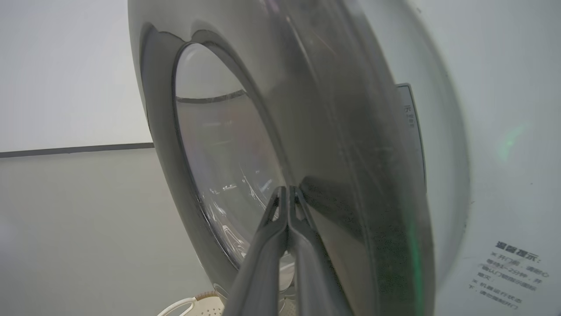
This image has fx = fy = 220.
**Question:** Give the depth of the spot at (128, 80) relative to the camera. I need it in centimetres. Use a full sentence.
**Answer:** Relative to the camera, the spot at (128, 80) sits at a depth of 132.0cm.

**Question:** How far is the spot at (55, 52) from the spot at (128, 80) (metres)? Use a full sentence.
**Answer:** Between the spot at (55, 52) and the spot at (128, 80), the distance is 0.352m.

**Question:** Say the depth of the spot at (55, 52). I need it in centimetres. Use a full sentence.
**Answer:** Seen from the camera, the spot at (55, 52) lies at a depth of 102.9cm.

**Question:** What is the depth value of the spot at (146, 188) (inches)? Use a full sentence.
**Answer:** The spot at (146, 188) has a depth from the camera of 41.9in.

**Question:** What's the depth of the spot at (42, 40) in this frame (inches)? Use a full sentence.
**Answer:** The spot at (42, 40) is at a depth of 41.5in.

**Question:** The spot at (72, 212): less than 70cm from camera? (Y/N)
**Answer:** N

